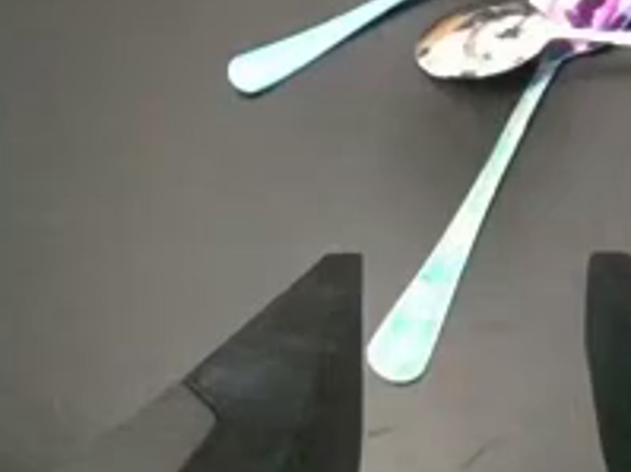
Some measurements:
How far does the camera sit from the surface at (245, 156)?
A) 68.0 cm
B) 117.1 cm
C) 39.5 cm
C
What's the depth to the surface at (144, 470)?
A) 6.4 cm
B) 10.7 cm
C) 2.3 cm
D) 3.8 cm
A
What's nearer the camera in this picture, the surface at (150, 419) or the surface at (242, 299)?
A) the surface at (242, 299)
B) the surface at (150, 419)
B
Pick the farther one: the surface at (331, 400) or the surface at (369, 68).
A) the surface at (369, 68)
B) the surface at (331, 400)
A
What distance is the surface at (252, 429) from the camera at?
A) 6.9 cm
B) 31.3 cm
C) 14.7 cm
A
What is the distance between the surface at (144, 470) and the surface at (331, 400), measured point to point?
A) 2.0 cm
B) 4.8 cm
C) 7.6 cm
D) 3.1 cm
A
